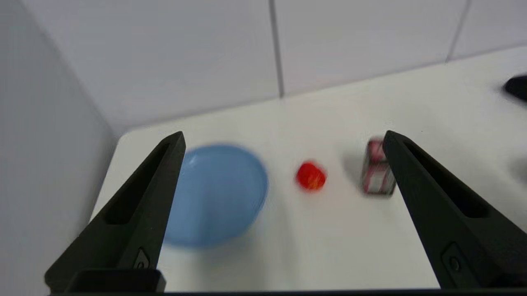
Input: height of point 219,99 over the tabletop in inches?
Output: 0.9
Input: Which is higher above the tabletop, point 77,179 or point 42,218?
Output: point 42,218
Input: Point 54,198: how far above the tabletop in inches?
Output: 2.2
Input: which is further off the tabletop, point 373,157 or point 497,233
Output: point 497,233
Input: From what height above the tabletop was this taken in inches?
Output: 13.2
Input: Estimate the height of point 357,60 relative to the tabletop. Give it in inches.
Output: 1.9
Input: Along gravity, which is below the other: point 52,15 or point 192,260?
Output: point 192,260
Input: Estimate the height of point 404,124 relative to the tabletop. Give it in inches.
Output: 0.0
